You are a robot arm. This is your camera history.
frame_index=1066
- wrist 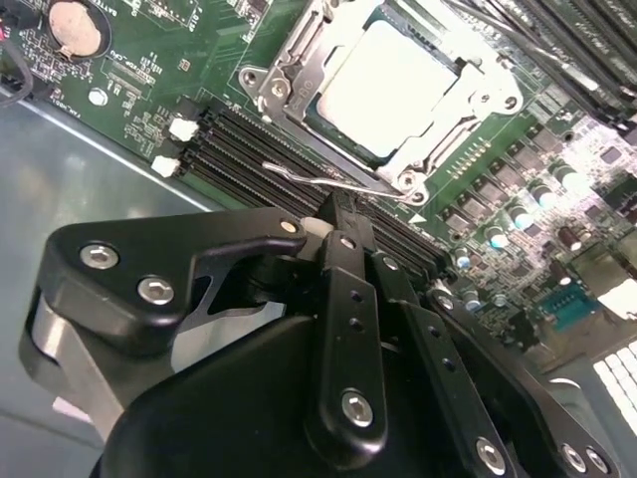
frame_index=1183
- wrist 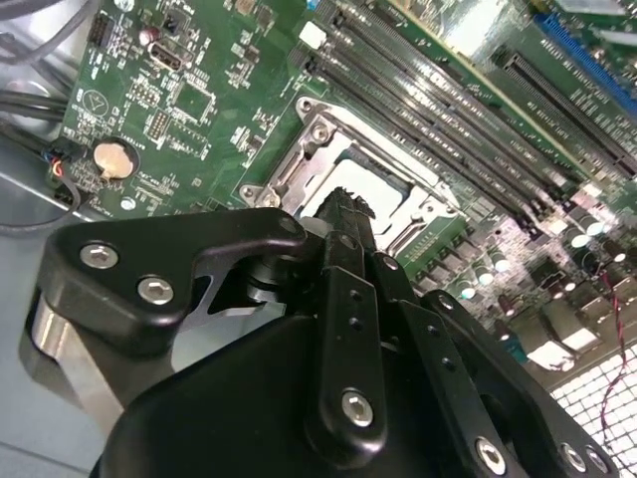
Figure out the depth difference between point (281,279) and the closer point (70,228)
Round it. ~4 cm.
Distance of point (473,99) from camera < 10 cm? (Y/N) N.
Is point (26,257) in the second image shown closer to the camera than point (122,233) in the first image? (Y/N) N.
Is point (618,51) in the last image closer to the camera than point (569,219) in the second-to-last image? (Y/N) Y.
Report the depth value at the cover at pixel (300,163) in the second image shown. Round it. ~20 cm.
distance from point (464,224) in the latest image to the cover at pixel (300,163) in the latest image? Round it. ~10 cm.
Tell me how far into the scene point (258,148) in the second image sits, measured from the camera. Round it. ~20 cm.
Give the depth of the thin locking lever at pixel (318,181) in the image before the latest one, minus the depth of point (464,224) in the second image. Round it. -3 cm.
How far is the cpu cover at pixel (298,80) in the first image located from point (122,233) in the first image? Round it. ~11 cm.
